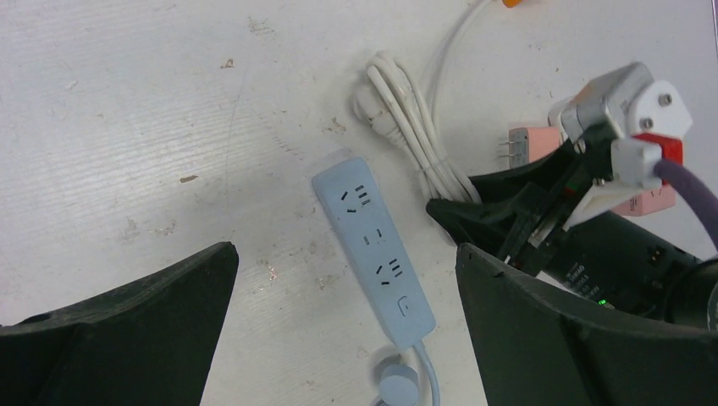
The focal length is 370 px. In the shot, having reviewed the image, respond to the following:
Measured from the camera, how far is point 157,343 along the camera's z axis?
0.092m

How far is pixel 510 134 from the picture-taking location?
0.384 meters

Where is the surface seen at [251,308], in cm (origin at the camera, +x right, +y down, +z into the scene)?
(-8.7, 8.2, 29.9)

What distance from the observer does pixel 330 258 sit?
0.322 m

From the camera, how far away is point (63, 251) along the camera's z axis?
0.248 meters

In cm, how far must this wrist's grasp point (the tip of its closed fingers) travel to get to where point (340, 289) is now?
18.7

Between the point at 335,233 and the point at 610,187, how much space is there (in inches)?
8.10

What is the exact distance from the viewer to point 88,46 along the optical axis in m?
0.245

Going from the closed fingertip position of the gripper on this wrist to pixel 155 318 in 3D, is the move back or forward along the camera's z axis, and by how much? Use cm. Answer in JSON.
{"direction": "back", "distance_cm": 5.9}

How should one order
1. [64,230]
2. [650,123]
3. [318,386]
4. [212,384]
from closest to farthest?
1. [650,123]
2. [64,230]
3. [212,384]
4. [318,386]

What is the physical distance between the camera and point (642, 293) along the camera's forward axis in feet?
0.676

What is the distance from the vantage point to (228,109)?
281 millimetres

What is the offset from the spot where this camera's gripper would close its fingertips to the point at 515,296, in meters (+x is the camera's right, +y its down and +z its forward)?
(0.045, 0.005, -0.058)

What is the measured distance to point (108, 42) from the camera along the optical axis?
9.80 inches

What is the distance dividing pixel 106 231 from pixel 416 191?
254 millimetres

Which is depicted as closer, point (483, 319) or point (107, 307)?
point (107, 307)

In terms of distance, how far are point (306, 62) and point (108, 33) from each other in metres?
0.139

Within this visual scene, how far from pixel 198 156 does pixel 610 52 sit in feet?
1.571

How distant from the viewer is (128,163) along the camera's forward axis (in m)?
0.259

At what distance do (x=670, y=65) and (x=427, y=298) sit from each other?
459 millimetres

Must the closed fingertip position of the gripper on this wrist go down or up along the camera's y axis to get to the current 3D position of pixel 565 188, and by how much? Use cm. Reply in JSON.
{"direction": "up", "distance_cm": 2.8}

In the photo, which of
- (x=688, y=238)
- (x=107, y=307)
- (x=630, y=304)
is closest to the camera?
(x=107, y=307)

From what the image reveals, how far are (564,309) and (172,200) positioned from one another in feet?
0.874

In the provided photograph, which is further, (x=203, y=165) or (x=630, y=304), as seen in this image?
(x=203, y=165)

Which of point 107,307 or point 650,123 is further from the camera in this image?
point 650,123

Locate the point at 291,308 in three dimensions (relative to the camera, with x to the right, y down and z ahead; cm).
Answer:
(-5.6, 8.6, 31.2)

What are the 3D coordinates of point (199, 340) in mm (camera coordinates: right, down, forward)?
(-50, 42, 116)
